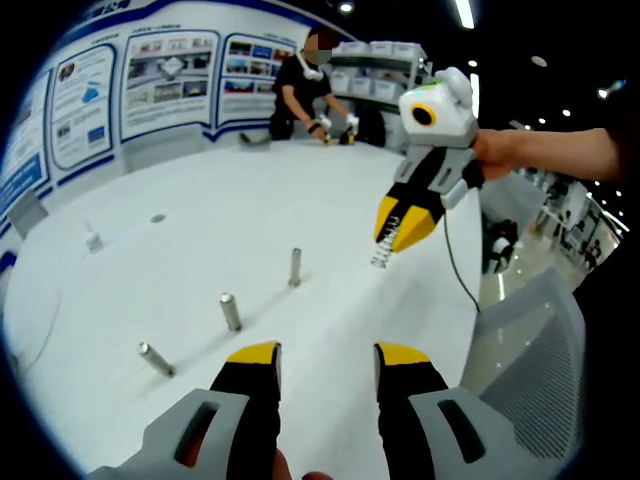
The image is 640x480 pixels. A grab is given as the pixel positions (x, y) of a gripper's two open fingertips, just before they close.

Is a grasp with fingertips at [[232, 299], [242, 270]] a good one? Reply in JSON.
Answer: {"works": false, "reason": "misses"}

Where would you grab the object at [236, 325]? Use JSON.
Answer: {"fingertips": [[218, 320], [245, 308]]}

